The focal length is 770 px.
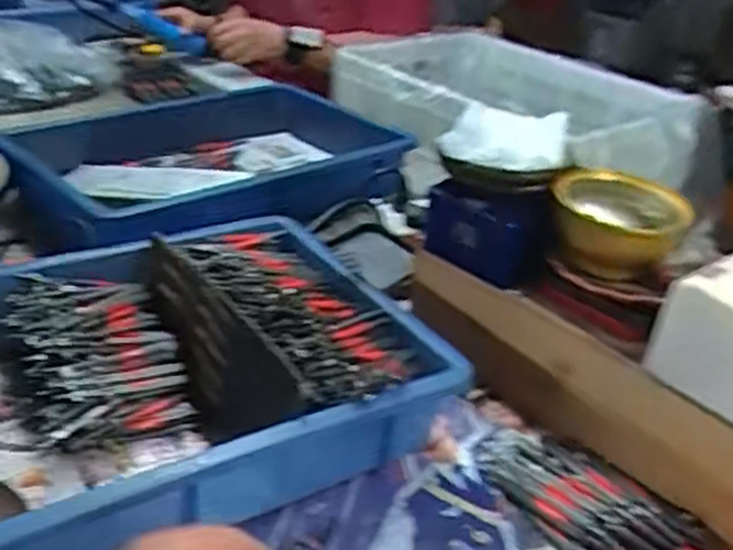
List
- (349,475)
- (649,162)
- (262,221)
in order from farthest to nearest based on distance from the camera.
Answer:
(649,162) > (262,221) > (349,475)

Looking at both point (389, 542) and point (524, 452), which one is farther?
point (524, 452)

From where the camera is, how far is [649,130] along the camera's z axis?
1095 mm

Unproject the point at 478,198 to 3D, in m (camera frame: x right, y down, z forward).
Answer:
(0.092, -0.063, 0.634)

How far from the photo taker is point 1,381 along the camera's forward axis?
23.58 inches

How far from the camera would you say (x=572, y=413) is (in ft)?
1.986

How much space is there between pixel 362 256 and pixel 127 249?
0.269 metres

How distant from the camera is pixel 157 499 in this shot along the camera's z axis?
1.435ft

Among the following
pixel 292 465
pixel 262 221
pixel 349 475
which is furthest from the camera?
pixel 262 221

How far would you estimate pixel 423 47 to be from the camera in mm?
1447

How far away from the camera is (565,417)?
61.6cm

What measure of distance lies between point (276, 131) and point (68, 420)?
27.45 inches

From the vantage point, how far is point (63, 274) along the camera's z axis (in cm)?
63.9

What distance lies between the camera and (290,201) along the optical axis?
90.9 centimetres

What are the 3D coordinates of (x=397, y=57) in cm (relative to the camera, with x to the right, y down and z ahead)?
(6.0, -41.3, 145.5)

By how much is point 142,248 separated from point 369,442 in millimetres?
275

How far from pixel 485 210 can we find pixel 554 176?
6.1cm

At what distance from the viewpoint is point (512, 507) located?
1.779ft

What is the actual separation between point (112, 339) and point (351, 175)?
0.398 metres

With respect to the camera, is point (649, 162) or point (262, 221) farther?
point (649, 162)

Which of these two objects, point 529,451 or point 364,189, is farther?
point 364,189

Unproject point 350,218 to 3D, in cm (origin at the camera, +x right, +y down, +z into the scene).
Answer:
(-1.9, -6.6, 89.3)

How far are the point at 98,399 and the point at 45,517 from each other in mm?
161
